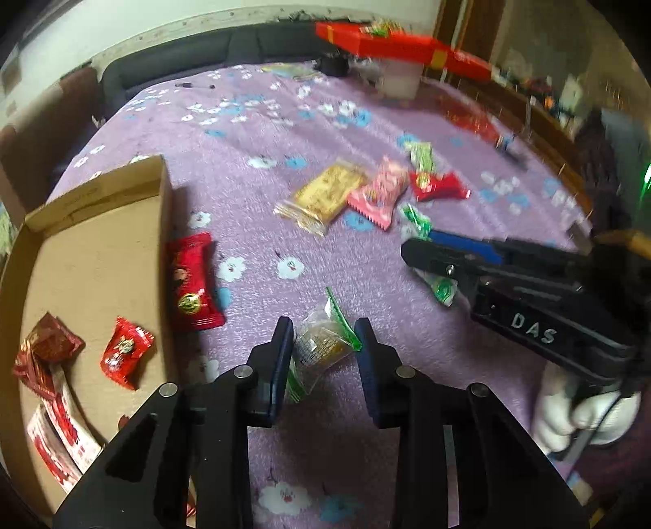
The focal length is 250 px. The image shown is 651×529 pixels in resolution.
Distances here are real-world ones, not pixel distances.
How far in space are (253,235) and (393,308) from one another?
0.112 metres

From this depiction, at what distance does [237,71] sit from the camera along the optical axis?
0.427m

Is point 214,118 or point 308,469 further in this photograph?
point 214,118

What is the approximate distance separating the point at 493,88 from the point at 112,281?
56.66 inches

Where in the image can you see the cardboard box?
(94, 261)

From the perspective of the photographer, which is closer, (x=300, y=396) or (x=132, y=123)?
(x=300, y=396)

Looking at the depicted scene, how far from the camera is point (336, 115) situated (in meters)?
0.298

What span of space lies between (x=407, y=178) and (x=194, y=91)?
45.1 cm

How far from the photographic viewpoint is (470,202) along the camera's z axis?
22.8 centimetres

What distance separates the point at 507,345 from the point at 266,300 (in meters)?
0.184

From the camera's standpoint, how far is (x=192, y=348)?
13.1 cm

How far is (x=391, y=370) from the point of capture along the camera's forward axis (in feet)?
0.268

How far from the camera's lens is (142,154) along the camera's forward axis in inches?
9.05

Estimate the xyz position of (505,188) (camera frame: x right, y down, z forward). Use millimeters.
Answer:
(253, -108, 269)

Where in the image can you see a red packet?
(193, 281)

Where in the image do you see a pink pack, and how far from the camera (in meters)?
(381, 195), 0.193 meters

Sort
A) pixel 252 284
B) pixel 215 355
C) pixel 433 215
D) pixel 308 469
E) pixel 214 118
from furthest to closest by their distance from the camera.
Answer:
1. pixel 214 118
2. pixel 433 215
3. pixel 252 284
4. pixel 215 355
5. pixel 308 469

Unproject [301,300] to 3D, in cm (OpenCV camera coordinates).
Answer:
(-1.3, 2.1, 15.8)

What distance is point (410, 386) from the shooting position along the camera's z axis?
2.78 inches

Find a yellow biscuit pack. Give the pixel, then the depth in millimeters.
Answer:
(324, 195), 197 millimeters

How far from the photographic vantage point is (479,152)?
1.021 ft
